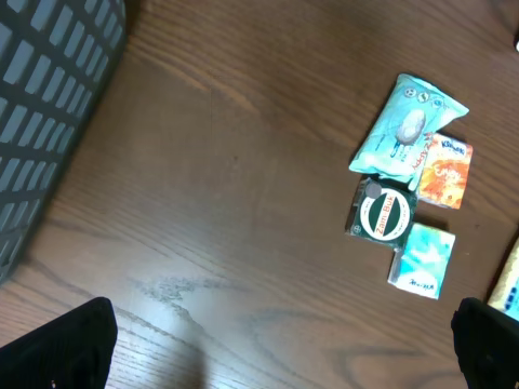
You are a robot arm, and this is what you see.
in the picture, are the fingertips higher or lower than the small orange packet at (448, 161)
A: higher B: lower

B: lower

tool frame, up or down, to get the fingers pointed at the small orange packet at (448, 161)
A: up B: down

B: down

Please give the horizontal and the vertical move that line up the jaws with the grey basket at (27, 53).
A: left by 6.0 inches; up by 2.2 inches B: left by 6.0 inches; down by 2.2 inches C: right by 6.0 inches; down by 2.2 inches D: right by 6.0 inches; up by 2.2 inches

A: left by 6.0 inches; up by 2.2 inches

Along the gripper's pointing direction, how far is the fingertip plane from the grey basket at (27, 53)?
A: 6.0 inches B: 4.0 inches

A: 6.0 inches

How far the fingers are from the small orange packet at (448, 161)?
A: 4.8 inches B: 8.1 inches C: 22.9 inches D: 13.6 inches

D: 13.6 inches

